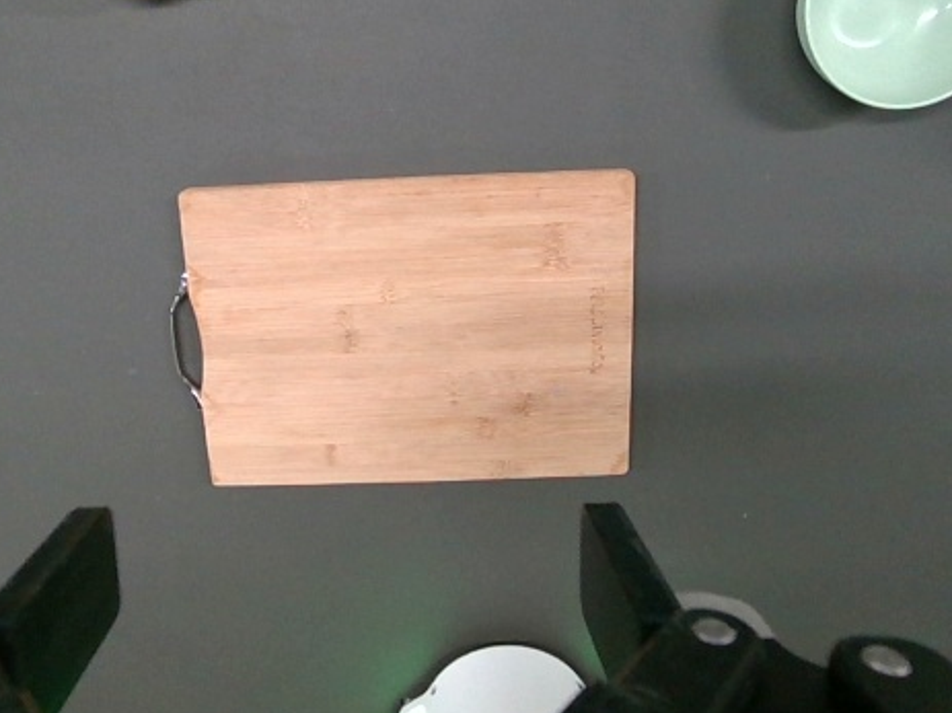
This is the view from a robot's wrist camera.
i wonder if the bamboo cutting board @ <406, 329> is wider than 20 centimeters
yep
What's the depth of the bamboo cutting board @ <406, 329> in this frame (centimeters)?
60.1 centimeters
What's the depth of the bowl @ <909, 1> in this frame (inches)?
21.4 inches
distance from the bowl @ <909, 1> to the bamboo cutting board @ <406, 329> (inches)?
16.5 inches
